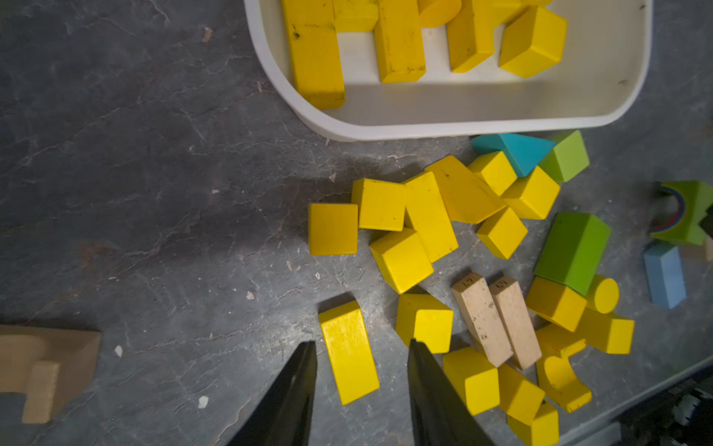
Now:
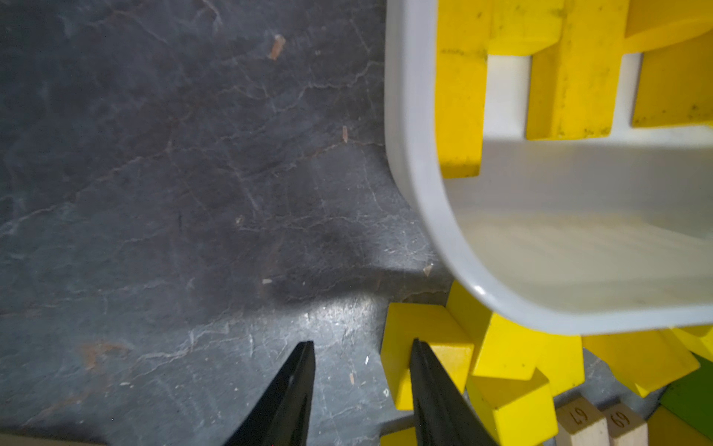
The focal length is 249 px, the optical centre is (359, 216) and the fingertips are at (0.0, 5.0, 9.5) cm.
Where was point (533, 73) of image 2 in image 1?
[375, 41]
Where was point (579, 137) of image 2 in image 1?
[409, 75]
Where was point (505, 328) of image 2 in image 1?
[375, 188]
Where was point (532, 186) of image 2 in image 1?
[391, 112]
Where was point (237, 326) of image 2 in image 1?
[196, 227]
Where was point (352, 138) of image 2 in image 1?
[264, 89]
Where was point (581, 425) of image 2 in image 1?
[468, 285]
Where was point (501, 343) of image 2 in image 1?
[374, 202]
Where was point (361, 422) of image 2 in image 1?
[301, 302]
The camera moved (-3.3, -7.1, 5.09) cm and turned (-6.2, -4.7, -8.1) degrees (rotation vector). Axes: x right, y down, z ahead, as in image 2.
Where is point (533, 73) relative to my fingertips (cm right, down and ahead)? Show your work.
In image 1: (375, 41)
Lens distortion: small
Corrected for the turn = (375, 41) rotated by (6.2, 4.7, 8.1) degrees = (427, 1)
Shift in x = 427 - 533 = -106 px
Pixels from centre = 427 - 359 = 68 px
Depth = (focal length * move right - pixels from centre * move ahead) / shift = (249 * (-3.3) - 68 * 5.09) / (-106) = (-821.7 - 346.12) / (-106) = -1167.82 / (-106) = 11.0 cm
Right of the camera ~ 7.7 cm
Down from the camera ~ -6.0 cm
Offset = (right, down, depth) - fingertips = (7.7, -6.0, 11.0) - (0.0, 5.0, 9.5) = (7.7, -11.0, 1.5) cm
Between the fingers? no
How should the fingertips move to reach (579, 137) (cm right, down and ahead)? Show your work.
In image 1: (409, 75)
Lens distortion: small
Corrected for the turn = (409, 75) rotated by (6.2, 4.7, 8.1) degrees = (458, 44)
Shift in x = 458 - 579 = -121 px
Pixels from centre = 458 - 359 = 99 px
Depth = (focal length * move right - pixels from centre * move ahead) / shift = (249 * (-3.3) - 99 * 5.09) / (-121) = (-821.7 - 503.91) / (-121) = -1325.61 / (-121) = 11.0 cm
Right of the camera ~ 9.8 cm
Down from the camera ~ -3.3 cm
Offset = (right, down, depth) - fingertips = (9.8, -3.3, 11.0) - (0.0, 5.0, 9.5) = (9.8, -8.3, 1.5) cm
Between the fingers? no
